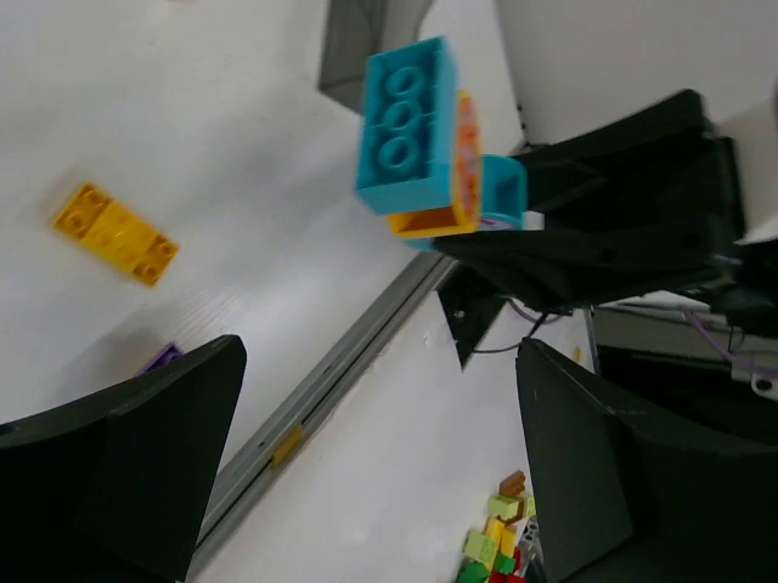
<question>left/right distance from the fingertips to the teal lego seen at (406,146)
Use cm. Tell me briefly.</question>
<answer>About 1.2 cm to the right.</answer>
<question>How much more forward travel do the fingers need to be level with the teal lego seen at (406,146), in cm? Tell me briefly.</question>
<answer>6.8 cm ahead.</answer>
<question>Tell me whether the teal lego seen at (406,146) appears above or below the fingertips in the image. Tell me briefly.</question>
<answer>The teal lego seen at (406,146) appears above the fingertips in the image.</answer>
